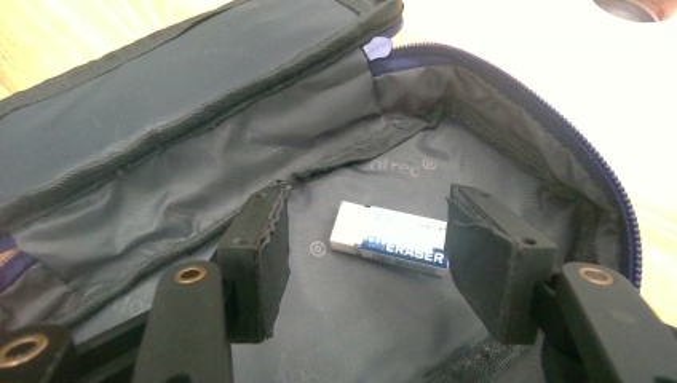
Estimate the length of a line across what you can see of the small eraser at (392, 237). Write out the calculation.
Real size ≈ 1.9 cm
Edge pixels: (387, 262), (398, 213)
Size in the image = √((398 − 387)² + (262 − 213)²) = 50 px
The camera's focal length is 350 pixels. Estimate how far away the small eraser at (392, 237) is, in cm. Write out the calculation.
Depth = focal length × real size ÷ size in the image = 350 × 1.9 ÷ 50 = 13.3 cm
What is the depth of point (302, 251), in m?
0.136
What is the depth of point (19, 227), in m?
0.123
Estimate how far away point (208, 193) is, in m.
0.145
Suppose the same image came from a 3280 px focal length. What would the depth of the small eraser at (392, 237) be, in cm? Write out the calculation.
Depth = focal length × real size ÷ size in the image = 3280 × 1.9 ÷ 50 = 124.6 cm
